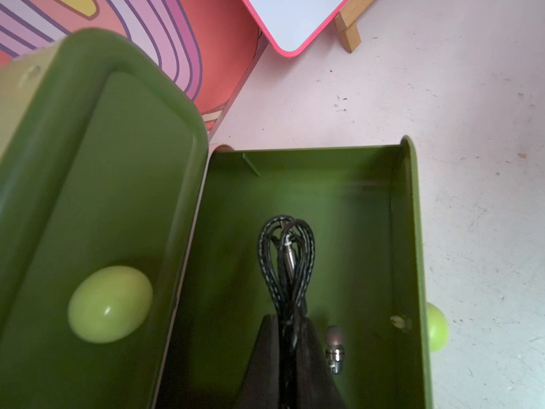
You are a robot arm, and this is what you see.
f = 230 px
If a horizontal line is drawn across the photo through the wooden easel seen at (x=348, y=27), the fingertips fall below it.
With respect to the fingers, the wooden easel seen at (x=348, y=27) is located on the right.
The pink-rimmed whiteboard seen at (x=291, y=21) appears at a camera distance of 27 cm.
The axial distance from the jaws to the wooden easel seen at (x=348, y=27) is 30 cm.
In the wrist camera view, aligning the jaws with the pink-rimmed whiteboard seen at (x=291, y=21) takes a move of 0 cm to the left and 14 cm up.
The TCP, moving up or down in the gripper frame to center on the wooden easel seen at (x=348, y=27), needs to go 14 cm up.
